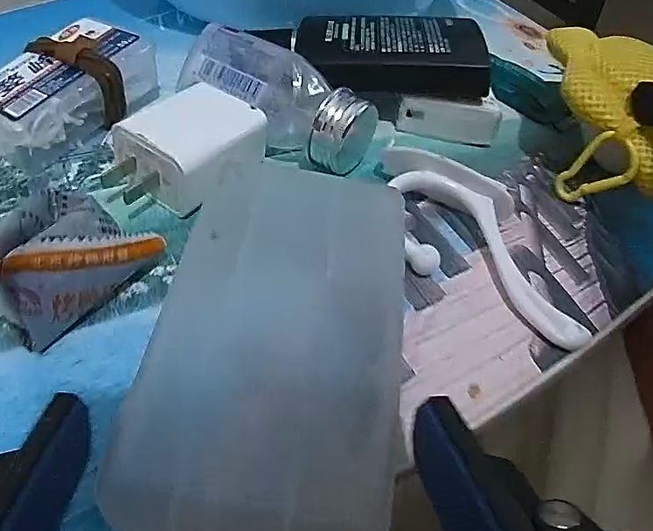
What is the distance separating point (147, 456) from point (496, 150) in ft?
0.70

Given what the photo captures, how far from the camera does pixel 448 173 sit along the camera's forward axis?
0.674 feet

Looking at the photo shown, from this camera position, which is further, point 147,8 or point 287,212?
point 147,8

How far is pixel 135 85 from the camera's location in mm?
212

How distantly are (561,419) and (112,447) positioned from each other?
0.724 feet

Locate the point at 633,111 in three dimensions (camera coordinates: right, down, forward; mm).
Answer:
(137, -65, 201)

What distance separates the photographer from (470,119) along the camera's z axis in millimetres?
235

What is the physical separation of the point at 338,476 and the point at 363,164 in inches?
5.75

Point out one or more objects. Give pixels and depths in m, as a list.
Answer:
- frosted plastic box [273,366]: 0.118 m

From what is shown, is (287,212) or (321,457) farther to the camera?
(287,212)

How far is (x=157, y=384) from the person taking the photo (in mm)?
110

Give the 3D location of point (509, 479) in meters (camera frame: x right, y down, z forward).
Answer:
(0.032, 0.036, 0.084)

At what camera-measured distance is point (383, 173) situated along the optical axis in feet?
0.71

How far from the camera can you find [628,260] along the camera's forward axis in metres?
0.21

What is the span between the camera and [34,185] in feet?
0.61

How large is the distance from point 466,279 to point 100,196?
13.7 centimetres

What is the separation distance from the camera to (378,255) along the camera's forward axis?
148mm

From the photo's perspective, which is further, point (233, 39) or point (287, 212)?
point (233, 39)
